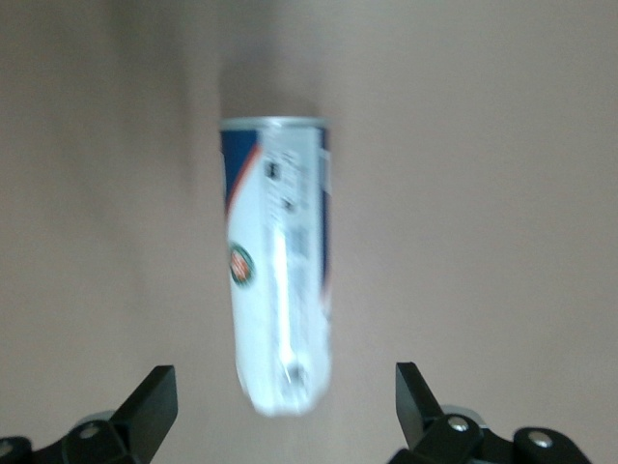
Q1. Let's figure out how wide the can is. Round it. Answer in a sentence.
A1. My estimate is 0.07 m.

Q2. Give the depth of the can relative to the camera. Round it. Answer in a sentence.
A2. It's 0.23 m away.

